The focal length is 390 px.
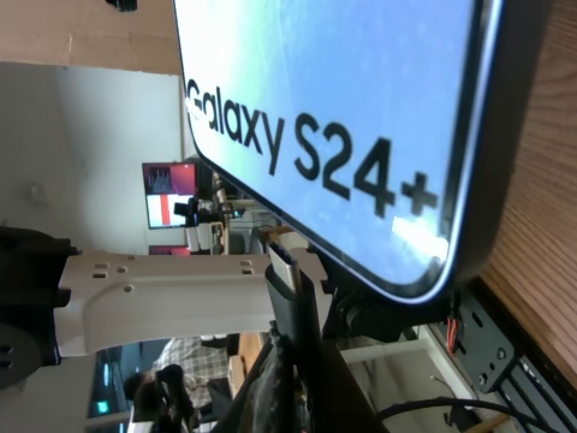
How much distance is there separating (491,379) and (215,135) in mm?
356

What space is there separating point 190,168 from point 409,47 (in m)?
3.302

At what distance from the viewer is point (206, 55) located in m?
0.075

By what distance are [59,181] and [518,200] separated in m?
3.948

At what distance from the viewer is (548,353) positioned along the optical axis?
300mm

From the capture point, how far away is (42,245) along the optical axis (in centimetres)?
29.2

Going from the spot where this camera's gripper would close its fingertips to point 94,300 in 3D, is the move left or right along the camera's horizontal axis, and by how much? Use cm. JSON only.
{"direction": "left", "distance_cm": 13.5}

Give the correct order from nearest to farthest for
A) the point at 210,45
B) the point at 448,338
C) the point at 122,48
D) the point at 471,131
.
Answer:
the point at 471,131
the point at 210,45
the point at 448,338
the point at 122,48

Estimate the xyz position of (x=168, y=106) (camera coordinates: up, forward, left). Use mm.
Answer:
(977, 3522, 1054)

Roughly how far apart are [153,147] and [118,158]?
1.048 ft

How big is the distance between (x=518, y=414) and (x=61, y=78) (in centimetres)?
386.3

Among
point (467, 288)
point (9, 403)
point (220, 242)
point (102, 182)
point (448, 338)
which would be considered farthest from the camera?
point (9, 403)

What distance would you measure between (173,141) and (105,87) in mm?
695

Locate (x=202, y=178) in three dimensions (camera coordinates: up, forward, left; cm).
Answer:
(31.3, 327.0, 70.2)

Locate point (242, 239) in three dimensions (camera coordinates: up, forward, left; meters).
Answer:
(-0.190, 3.231, 0.372)

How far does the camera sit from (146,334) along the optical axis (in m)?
0.297

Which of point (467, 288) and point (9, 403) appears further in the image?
point (9, 403)

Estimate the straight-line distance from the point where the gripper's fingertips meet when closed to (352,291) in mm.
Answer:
235

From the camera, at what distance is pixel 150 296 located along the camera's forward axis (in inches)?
11.19

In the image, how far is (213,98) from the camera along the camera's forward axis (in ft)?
0.252

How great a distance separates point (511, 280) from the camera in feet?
1.097

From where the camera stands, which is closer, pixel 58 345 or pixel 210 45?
pixel 210 45

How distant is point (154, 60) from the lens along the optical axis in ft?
2.443

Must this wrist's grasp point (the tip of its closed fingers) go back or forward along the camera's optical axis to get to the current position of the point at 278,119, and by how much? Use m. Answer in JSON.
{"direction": "back", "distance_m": 0.037}

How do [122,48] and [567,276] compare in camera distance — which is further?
[122,48]

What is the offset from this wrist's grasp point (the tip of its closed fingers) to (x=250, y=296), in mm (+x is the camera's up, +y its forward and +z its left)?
(-28, 213, 35)

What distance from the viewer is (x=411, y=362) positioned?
86.86 inches
